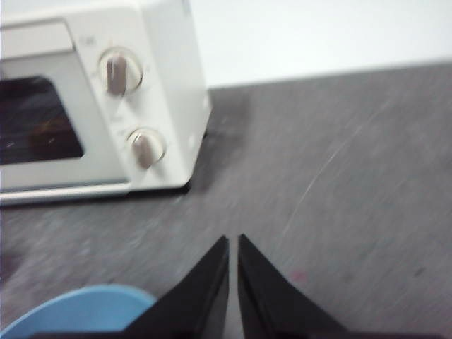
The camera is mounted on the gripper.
how should the end effector move to reach the blue bowl at (x=99, y=307), relative to itself
(in millimeters) No need to be exact. Leave out the unit. Positive means left and down and forward. -> (84, 83, 53)
Before grasping the cream-white Toshiba oven at (x=106, y=109), what lateral and vertical alignment move is needed (millimeters)? No need to be exact. Leave out the unit. Use signs: + is left and down. -> (116, -17)
How far in front of the end effector tip, along its axis, is the cream-white Toshiba oven at (x=106, y=109) (millimeters)? No need to be exact. Leave out the unit. -> 190
